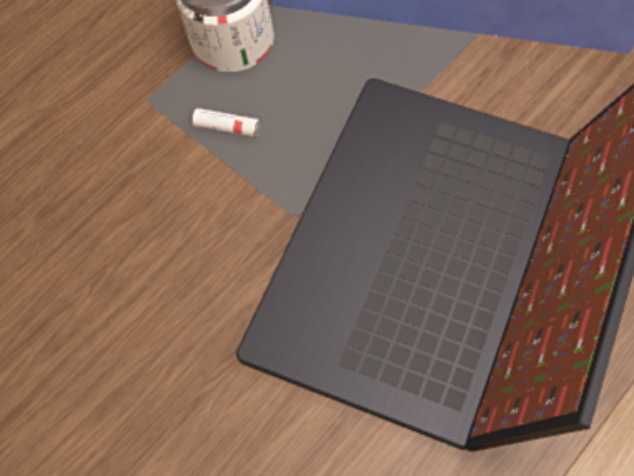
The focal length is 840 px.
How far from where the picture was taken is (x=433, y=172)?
31.21 inches

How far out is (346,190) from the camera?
0.791 m

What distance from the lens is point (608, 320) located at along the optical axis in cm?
52.8

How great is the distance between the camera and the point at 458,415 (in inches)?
27.29

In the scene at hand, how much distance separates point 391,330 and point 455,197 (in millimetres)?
145

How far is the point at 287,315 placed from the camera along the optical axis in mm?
743

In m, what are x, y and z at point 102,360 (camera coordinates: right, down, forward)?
(-0.189, 0.108, 0.752)

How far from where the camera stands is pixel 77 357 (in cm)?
75.5

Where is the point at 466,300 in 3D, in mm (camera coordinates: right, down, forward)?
(133, 55, 734)

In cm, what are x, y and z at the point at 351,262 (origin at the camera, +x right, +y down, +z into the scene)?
(3.2, 2.2, 76.0)

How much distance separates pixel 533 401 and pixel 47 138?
1.793ft

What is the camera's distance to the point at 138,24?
0.911 meters

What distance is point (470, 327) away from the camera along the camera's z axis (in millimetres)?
725

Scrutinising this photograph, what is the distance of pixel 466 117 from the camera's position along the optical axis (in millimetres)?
816
